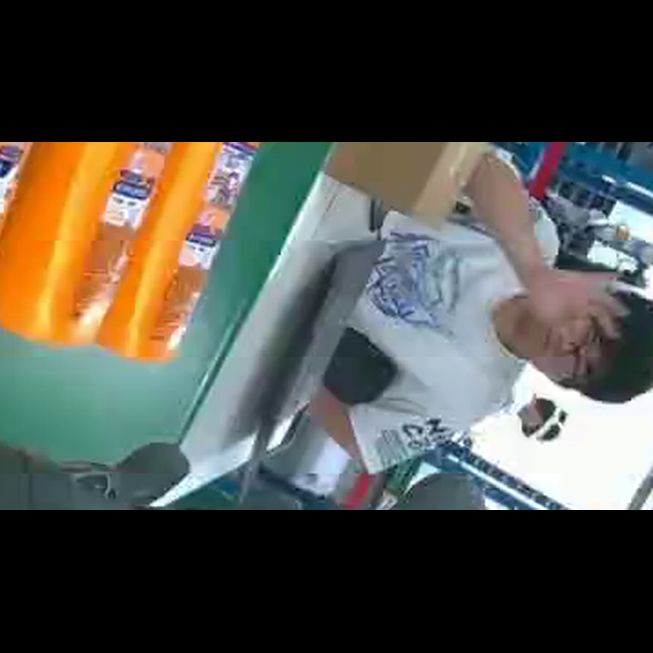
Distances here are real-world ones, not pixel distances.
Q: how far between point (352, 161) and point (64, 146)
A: 559 mm
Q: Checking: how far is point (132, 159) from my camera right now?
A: 447 mm
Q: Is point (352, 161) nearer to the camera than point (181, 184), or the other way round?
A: point (181, 184)
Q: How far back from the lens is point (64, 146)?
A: 425 mm
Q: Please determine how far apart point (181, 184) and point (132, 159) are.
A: 103 mm
